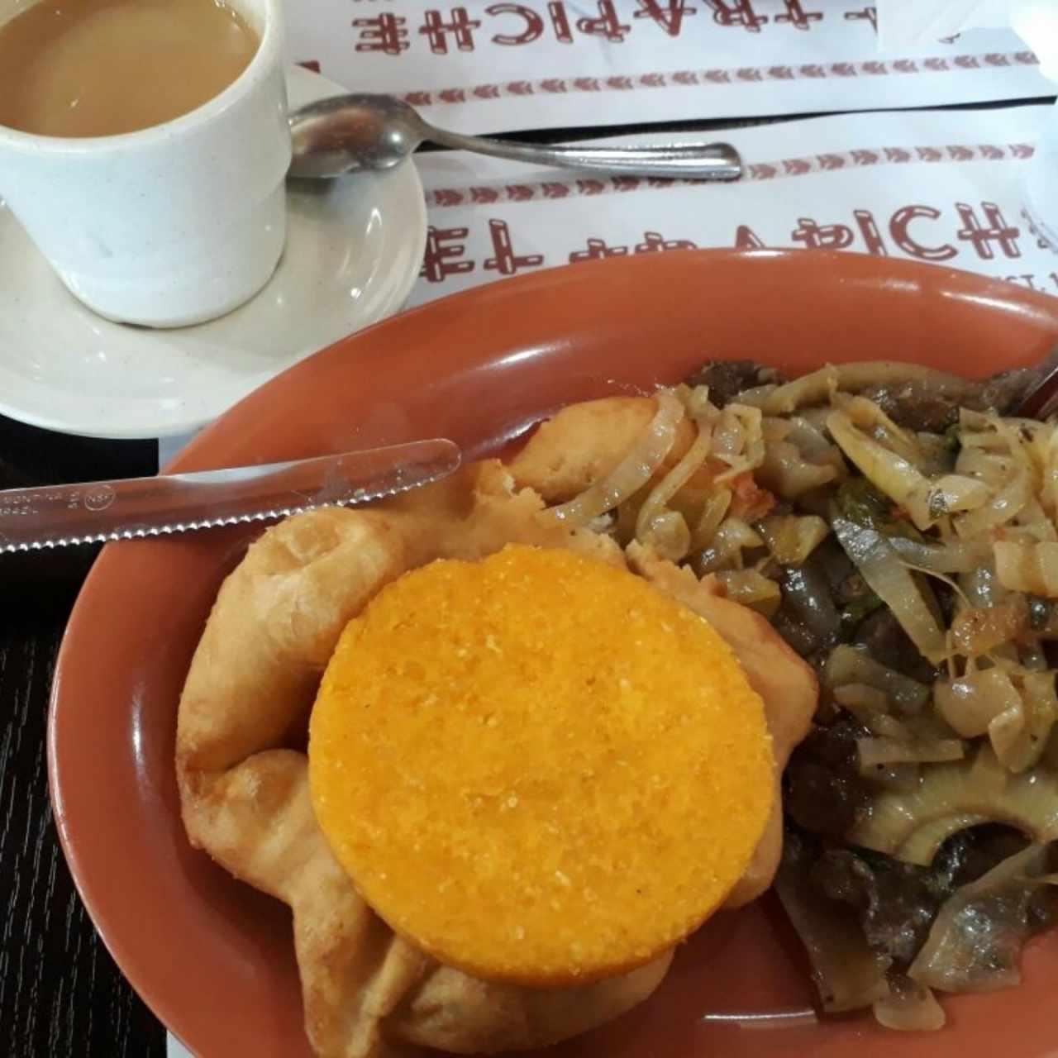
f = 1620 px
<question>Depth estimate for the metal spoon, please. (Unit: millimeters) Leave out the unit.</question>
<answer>474</answer>
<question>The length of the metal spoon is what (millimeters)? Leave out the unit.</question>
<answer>132</answer>
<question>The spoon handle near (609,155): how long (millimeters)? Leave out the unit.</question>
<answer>97</answer>
